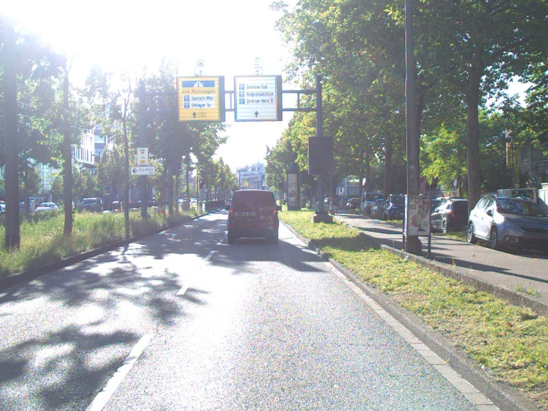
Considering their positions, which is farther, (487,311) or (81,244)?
(81,244)

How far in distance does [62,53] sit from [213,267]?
837 centimetres

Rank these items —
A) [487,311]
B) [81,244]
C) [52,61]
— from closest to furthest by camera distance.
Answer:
[487,311] < [81,244] < [52,61]

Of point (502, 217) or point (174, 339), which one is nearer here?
point (174, 339)

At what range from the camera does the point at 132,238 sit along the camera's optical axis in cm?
2379

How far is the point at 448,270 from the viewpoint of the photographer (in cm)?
1122

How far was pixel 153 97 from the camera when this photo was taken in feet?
116

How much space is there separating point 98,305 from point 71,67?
1137 cm

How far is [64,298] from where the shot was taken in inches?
410

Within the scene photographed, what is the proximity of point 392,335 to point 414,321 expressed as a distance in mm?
471

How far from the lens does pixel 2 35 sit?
62.6 ft

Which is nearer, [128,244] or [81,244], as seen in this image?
[81,244]

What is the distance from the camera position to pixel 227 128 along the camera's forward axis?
4065 centimetres

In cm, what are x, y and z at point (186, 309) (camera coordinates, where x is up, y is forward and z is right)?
(-138, 937, -122)

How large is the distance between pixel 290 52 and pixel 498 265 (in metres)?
35.9

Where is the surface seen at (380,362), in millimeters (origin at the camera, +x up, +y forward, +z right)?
(-1434, 6461, 1024)

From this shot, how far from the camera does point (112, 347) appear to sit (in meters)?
6.94

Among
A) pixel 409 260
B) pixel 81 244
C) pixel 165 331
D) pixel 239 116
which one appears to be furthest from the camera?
pixel 239 116

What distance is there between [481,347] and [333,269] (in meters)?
8.20

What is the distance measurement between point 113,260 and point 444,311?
1061cm

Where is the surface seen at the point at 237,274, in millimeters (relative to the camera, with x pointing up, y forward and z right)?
(-1359, 13837, -765)

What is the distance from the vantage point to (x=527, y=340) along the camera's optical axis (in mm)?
6399

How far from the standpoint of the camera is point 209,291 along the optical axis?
36.3 ft
